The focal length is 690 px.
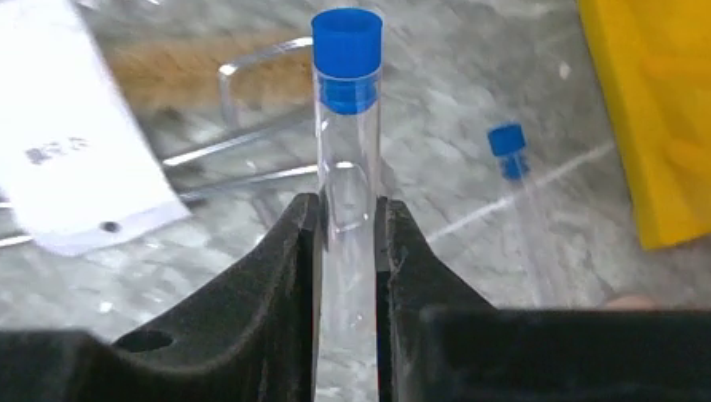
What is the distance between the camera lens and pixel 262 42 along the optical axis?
253 millimetres

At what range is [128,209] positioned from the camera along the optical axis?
0.257 metres

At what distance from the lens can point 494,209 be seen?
26.7 cm

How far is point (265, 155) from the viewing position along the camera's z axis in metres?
0.263

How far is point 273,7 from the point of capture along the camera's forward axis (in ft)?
0.820

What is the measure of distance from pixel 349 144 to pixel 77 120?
5.61 inches

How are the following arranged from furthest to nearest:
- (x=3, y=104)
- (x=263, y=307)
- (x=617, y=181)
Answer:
(x=617, y=181) > (x=3, y=104) > (x=263, y=307)

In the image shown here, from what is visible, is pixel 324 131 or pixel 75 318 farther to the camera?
pixel 75 318

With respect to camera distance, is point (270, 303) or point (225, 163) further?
point (225, 163)

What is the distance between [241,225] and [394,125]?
70 millimetres

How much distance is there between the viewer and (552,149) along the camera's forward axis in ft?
0.854

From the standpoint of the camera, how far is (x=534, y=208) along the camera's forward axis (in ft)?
0.873

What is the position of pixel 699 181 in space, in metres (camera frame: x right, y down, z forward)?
(0.126, -0.007, 0.248)

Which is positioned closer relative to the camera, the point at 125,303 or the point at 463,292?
the point at 463,292

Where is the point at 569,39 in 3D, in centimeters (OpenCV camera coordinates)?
(8.0, -6.0, 25.0)

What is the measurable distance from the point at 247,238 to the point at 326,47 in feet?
0.529

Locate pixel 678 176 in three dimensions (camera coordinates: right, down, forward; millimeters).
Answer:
(118, -9, 248)

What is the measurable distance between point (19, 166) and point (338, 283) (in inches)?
5.87

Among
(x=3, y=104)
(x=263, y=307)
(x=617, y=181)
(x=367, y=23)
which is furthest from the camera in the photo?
(x=617, y=181)

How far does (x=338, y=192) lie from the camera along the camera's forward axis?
0.464 feet

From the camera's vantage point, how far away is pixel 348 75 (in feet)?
0.400

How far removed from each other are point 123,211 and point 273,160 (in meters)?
0.057

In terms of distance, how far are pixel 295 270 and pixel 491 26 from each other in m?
0.169
